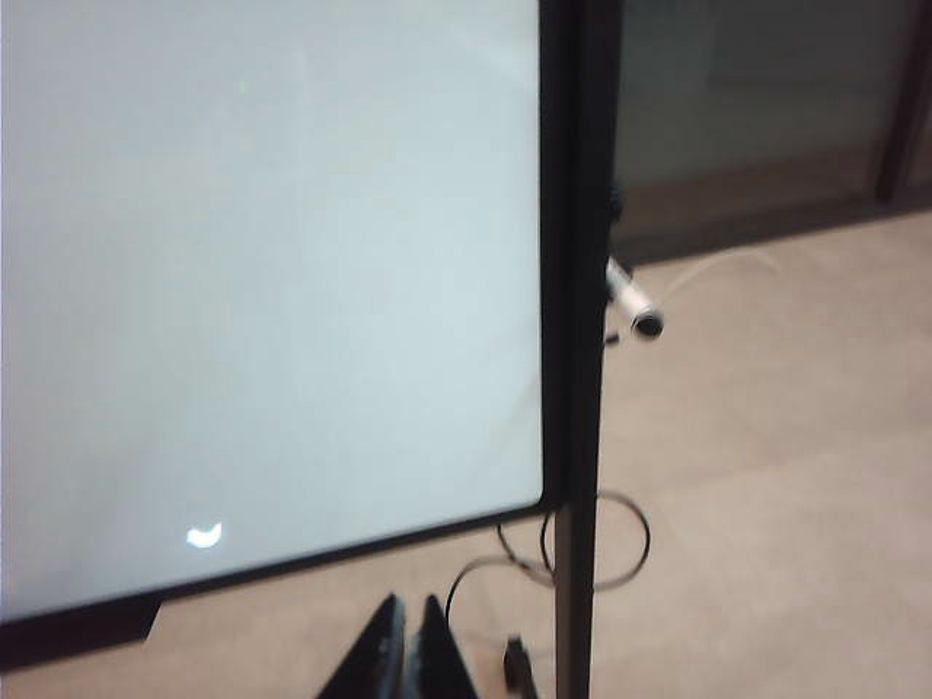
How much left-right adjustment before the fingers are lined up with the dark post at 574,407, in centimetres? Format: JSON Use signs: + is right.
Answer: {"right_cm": 6.8}
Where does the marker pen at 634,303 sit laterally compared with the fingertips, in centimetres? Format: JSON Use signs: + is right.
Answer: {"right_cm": 9.3}
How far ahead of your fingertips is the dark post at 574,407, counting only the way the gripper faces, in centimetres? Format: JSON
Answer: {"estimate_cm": 28.6}
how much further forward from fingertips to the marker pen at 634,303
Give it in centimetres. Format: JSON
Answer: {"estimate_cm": 26.8}
